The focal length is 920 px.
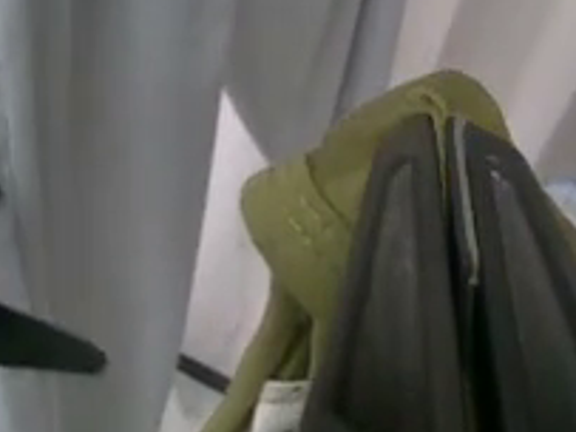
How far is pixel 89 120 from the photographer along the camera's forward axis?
0.49m

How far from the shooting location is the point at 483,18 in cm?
120.5

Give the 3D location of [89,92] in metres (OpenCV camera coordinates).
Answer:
(-0.100, -0.063, 0.478)

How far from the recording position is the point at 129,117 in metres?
0.49

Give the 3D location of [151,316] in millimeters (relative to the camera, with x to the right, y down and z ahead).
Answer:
(-88, 66, 620)

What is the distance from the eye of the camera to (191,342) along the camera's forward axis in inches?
42.14

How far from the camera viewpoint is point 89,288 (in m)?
0.58

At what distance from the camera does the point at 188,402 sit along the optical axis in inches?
40.58

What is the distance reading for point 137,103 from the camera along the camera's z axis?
48.5 centimetres

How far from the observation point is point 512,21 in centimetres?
119.9

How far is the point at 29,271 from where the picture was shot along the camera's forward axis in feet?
1.67
